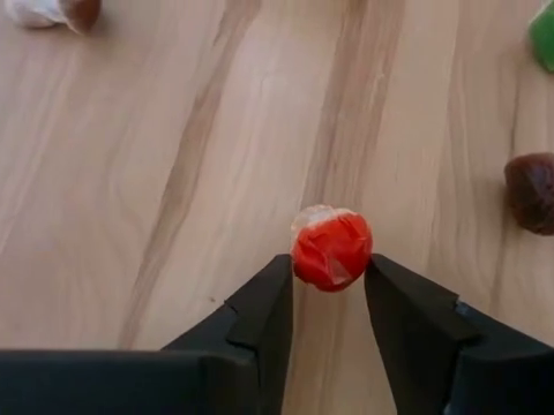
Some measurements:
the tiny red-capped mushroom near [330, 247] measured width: 2 cm
